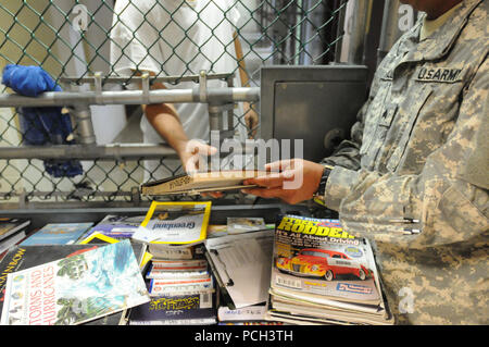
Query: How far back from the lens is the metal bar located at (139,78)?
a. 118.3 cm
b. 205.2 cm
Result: a.
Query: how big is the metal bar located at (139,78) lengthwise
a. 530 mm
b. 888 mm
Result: a.
